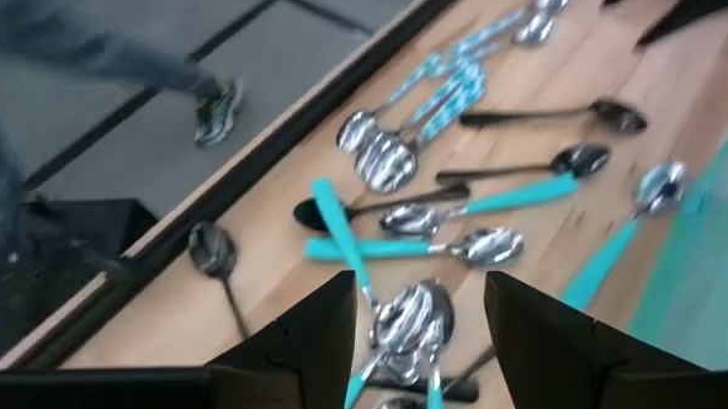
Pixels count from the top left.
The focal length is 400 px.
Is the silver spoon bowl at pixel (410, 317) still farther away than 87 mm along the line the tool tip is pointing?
Yes
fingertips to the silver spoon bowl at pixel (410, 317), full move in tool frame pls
Right by 11 mm / down by 134 mm / forward by 187 mm
